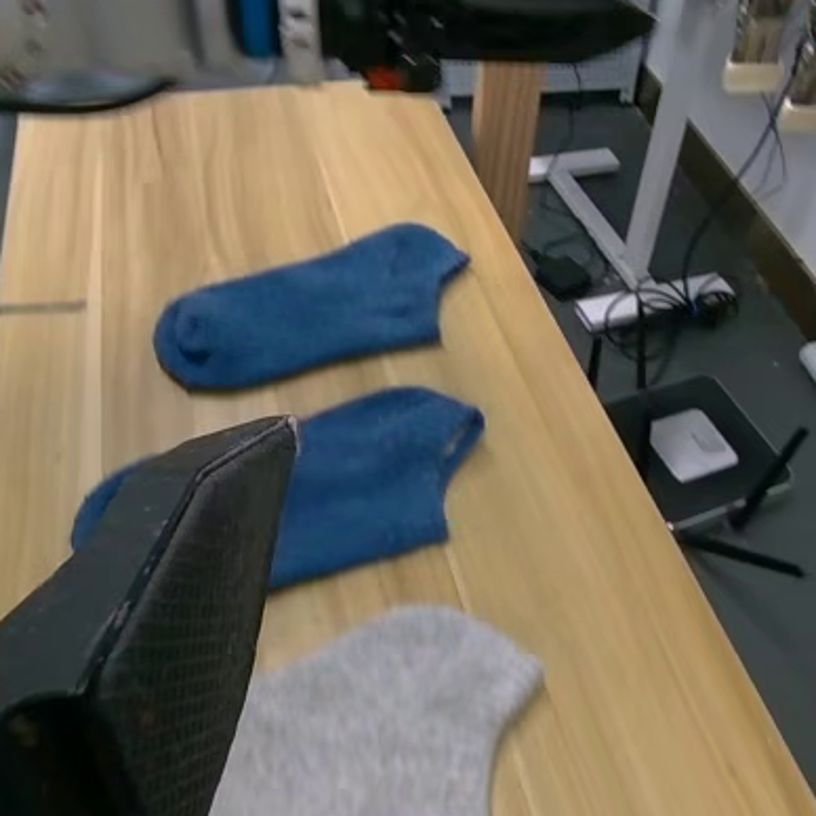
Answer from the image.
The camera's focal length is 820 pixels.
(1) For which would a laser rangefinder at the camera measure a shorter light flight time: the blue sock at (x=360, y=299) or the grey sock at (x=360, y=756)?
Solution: The grey sock.
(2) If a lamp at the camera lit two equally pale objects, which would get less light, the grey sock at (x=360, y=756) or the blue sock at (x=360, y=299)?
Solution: The blue sock.
